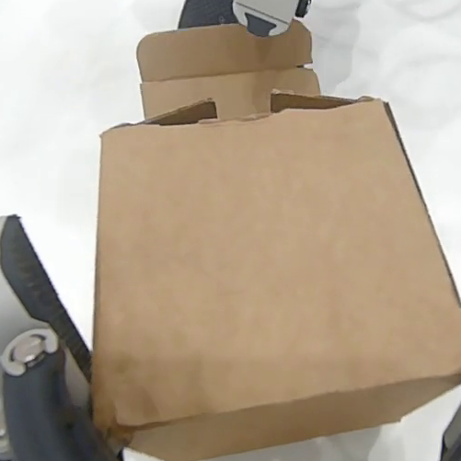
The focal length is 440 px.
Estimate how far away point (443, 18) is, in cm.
27.6
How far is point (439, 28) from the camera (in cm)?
27.2
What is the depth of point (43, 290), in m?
0.096
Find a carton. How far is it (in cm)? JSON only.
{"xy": [259, 254], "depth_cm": 9.7}
